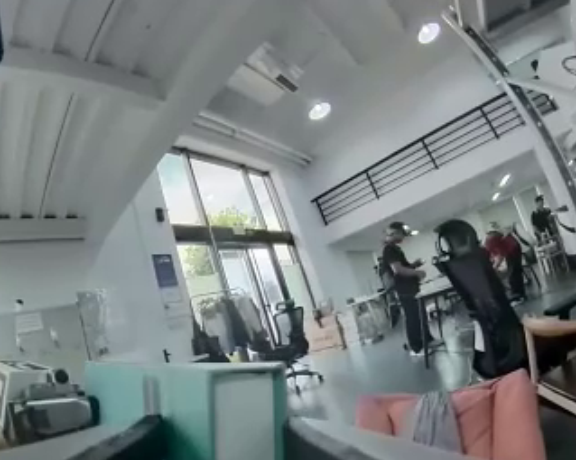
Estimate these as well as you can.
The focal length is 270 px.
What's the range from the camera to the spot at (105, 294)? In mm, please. 2135 mm
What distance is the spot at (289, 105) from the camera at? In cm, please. 619.4 cm
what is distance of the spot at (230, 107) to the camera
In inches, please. 217.7 in
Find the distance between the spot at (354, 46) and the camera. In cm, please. 555.1 cm
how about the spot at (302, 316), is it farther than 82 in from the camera yes
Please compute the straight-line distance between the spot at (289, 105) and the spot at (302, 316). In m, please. 4.644 m
